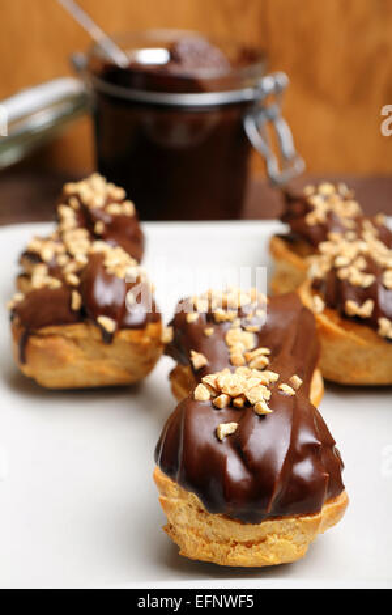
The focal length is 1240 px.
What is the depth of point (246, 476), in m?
0.383
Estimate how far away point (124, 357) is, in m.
0.467
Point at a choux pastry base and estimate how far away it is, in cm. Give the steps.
Location: (238, 534)
Edges: (167, 524), (335, 524)
Size in pixels = 335 − 167 = 168 px
Actual size ≈ 5.3 cm
Depth = focal length × actual size / size in pixels = 1240 × 5.3 / 168 = 39.1 cm
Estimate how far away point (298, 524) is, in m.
0.388
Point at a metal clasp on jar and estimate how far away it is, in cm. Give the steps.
Location: (278, 124)
Edges: (263, 77), (282, 183)
Size in pixels = √((282 − 263)² + (183 − 77)²) = 108 px
Actual size ≈ 5.2 cm
Depth = focal length × actual size / size in pixels = 1240 × 5.2 / 108 = 59.7 cm
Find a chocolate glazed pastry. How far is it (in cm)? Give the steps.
Location: (248, 439)
Edges: (248, 564), (251, 297)
Size in pixels = √((251 − 248)² + (564 − 297)²) = 267 px
Actual size ≈ 8.4 cm
Depth = focal length × actual size / size in pixels = 1240 × 8.4 / 267 = 39.0 cm
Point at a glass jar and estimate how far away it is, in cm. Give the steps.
Location: (183, 122)
Edges: (79, 56), (280, 179)
Size in pixels = √((280 − 79)² + (179 − 56)²) = 236 px
Actual size ≈ 11.3 cm
Depth = focal length × actual size / size in pixels = 1240 × 11.3 / 236 = 59.4 cm
